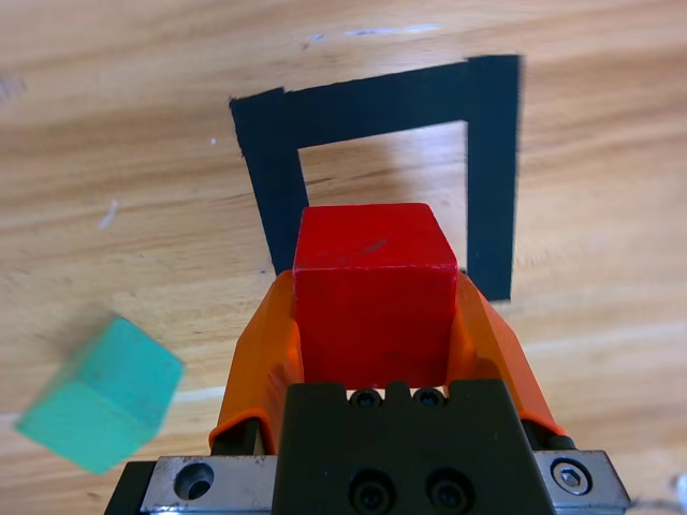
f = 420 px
Operator: Point to a red cube. If it isn't there, say 'null'.
Robot: (373, 291)
Operator: Can you tell how far the spot at (660, 323) is from the camera?
Robot: about 20.0 cm
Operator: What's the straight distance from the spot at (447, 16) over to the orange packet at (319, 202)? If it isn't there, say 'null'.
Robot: null
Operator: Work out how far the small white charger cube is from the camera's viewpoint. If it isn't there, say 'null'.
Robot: null
